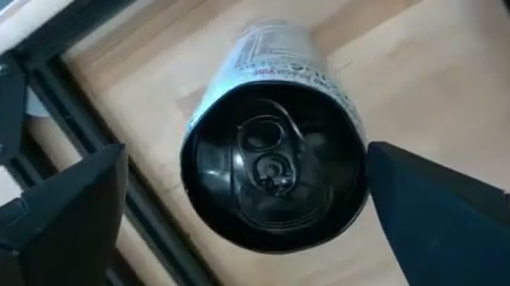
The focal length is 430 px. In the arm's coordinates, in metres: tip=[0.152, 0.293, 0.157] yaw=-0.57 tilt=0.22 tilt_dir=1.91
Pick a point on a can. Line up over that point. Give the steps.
Can: at (275, 143)
Going straight down, the gripper lands at: (254, 149)
Error right in the picture: about 0.006 m
Error up in the picture: about 0.002 m
Picture right, in the arm's axes = (cos(yaw), sin(yaw)) = (cos(-0.57), sin(-0.57)) = (0.842, -0.540)
Picture up, in the arm's axes = (-sin(yaw), cos(yaw)) = (0.540, 0.842)
Move = error right * picture right + error up * picture up = 0.006 * (0.842, -0.540) + 0.002 * (0.540, 0.842) = (0.006, -0.002) m
New position = tip + move = (0.152, 0.293) + (0.006, -0.002) = (0.158, 0.291) m
Length of the move = sqrt(0.006^2 + (-0.002)^2) = 0.006 m
Lined up to begin with (within 0.02 m)? 0.006 < 0.02, so yes
